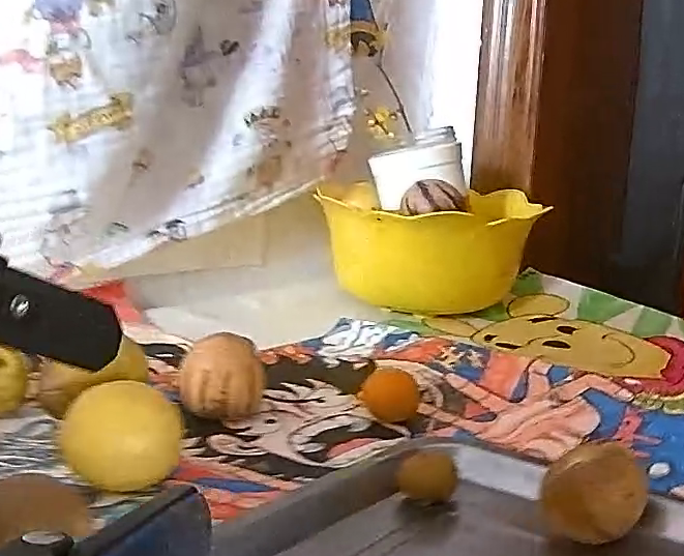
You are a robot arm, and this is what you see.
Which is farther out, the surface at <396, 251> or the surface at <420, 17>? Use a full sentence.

Measured from the camera, the farther of the surface at <396, 251> and the surface at <420, 17> is the surface at <420, 17>.

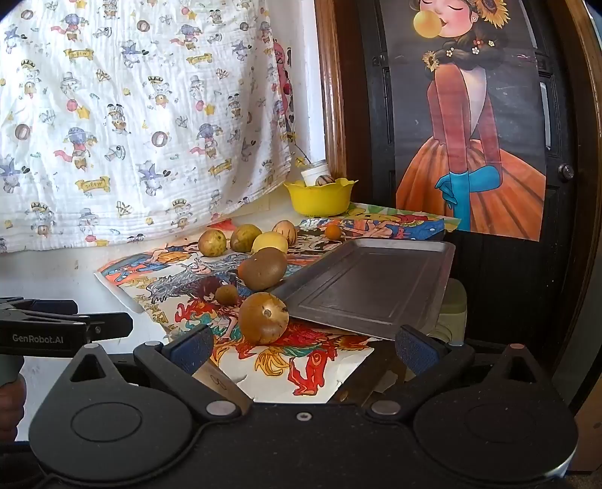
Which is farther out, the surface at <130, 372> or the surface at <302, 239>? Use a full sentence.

Measured from the camera, the farther of the surface at <130, 372> and the surface at <302, 239> is the surface at <302, 239>.

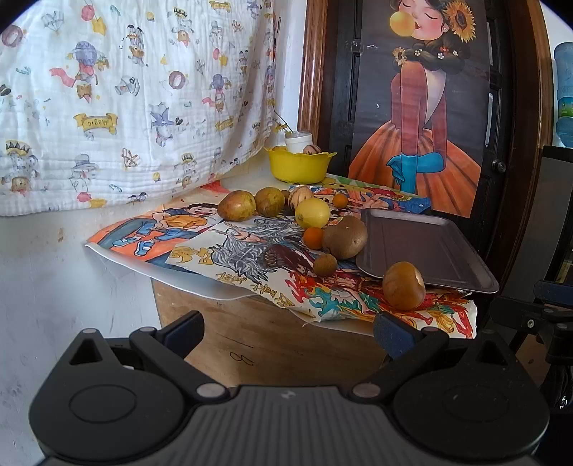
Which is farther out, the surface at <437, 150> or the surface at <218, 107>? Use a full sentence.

Measured from the camera, the farther of the surface at <437, 150> and the surface at <218, 107> is the surface at <437, 150>.

